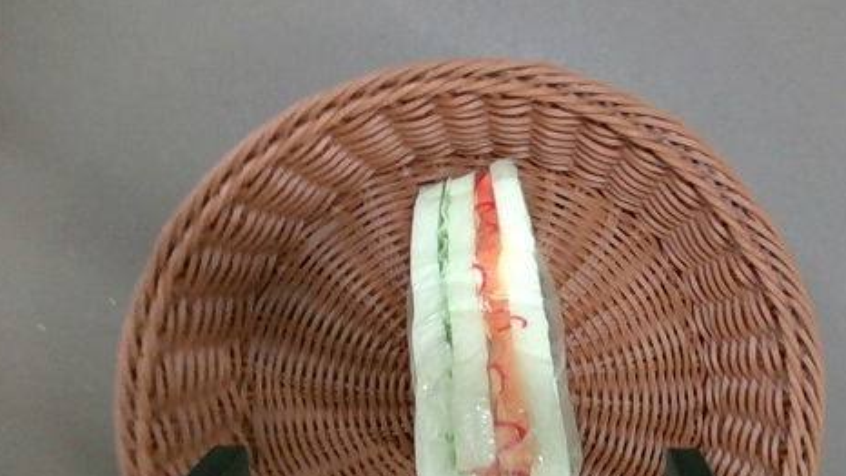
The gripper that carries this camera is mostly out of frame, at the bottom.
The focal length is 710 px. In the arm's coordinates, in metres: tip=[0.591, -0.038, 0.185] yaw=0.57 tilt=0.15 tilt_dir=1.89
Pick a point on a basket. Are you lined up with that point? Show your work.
Basket: pixel (275, 262)
Spot straight below the gripper: (469, 389)
Offset right in the picture ≈ -0.092 m
Offset up in the picture ≈ 0.036 m
Picture right, in the arm's axes = (cos(yaw), sin(yaw)) = (cos(0.57), sin(0.57)) = (0.842, 0.540)
Picture up, in the arm's axes = (-sin(yaw), cos(yaw)) = (-0.540, 0.842)
Move = offset right × picture right + offset up × picture up = -0.092 × (0.842, 0.540) + 0.036 × (-0.540, 0.842) = (-0.097, -0.019) m
Target = tip + move = (0.591, -0.038) + (-0.097, -0.019) = (0.494, -0.057) m
Length of the move = √((-0.097)² + (-0.019)²) = 0.099 m
Lined up (within 0.02 m)? 0.099 ≥ 0.02, so no
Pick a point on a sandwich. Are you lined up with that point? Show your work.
Sandwich: pixel (483, 364)
Spot straight below the gripper: (469, 389)
Offset right in the picture ≈ 0.004 m
Offset up in the picture ≈ 0.007 m
Picture right, in the arm's axes = (cos(yaw), sin(yaw)) = (cos(0.57), sin(0.57)) = (0.842, 0.540)
Picture up, in the arm's axes = (-sin(yaw), cos(yaw)) = (-0.540, 0.842)
Move = offset right × picture right + offset up × picture up = 0.004 × (0.842, 0.540) + 0.007 × (-0.540, 0.842) = (0.000, 0.008) m
Target = tip + move = (0.591, -0.038) + (0.000, 0.008) = (0.591, -0.030) m
Length of the move = √(0.000² + 0.008²) = 0.008 m
Lined up (within 0.02 m)? 0.008 < 0.02, so yes
